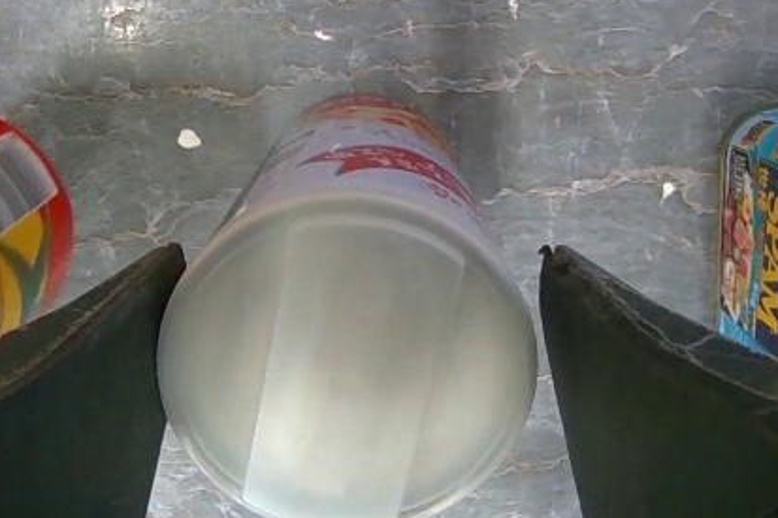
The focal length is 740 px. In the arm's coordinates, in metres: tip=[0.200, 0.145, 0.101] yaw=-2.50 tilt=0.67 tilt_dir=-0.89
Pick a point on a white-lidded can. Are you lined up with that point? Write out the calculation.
White-lidded can: pixel (347, 368)
Going straight down, the gripper lands at: (362, 273)
Error right in the image ≈ -0.002 m
Error up in the image ≈ -0.009 m
Image right, in the arm's axes = (cos(yaw), sin(yaw)) = (cos(-2.50), sin(-2.50)) = (-0.801, -0.598)
Image up, in the arm's axes = (-sin(yaw), cos(yaw)) = (0.598, -0.801)
Move = error right * image right + error up * image up = -0.002 * (-0.801, -0.598) + (-0.009) * (0.598, -0.801) = (-0.004, 0.008) m
Target = tip + move = (0.200, 0.145) + (-0.004, 0.008) = (0.196, 0.153) m
Distance to move = sqrt((-0.004)^2 + 0.008^2) = 0.009 m
Lined up (within 0.02 m)? 0.009 < 0.02, so yes
